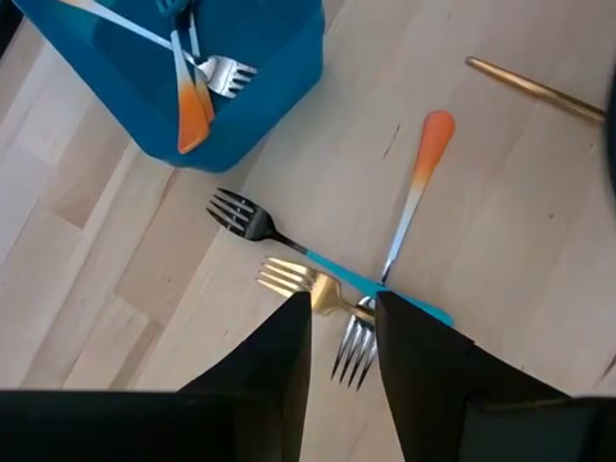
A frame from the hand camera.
Query: How far is the orange fork @ column 410, row 220 from me, looking through this camera, in inches?
Result: About 10.0in
Query: Relative to the gripper, how far over to the left or right is the orange fork @ column 410, row 220, in inches?
Result: Right: 2.1in
Query: What depth would a depth sensor at the camera report for the blue fork @ column 336, row 270, in inches?
Result: About 10.1in
